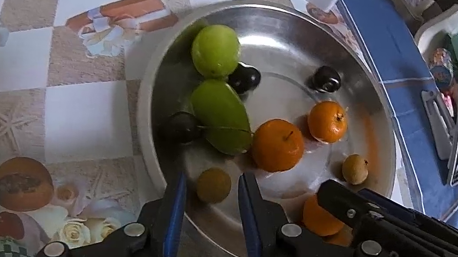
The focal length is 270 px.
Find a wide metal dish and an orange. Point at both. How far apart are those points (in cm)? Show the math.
Wide metal dish: pixel (285, 43), depth: about 25.5 cm
Orange: pixel (278, 139), depth: about 17.9 cm
Gap across the image: about 9.2 cm
Depth gap = 25.5 - 17.9 = 7.6 cm
Total distance = sqrt(gap across the image^2 + depth gap^2) = sqrt(9.2^2 + 7.6^2) = 11.9 cm
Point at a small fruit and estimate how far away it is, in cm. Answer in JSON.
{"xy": [355, 167], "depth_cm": 20.4}
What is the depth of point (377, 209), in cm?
11.0
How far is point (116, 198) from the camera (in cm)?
16.6
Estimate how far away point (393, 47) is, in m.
0.339
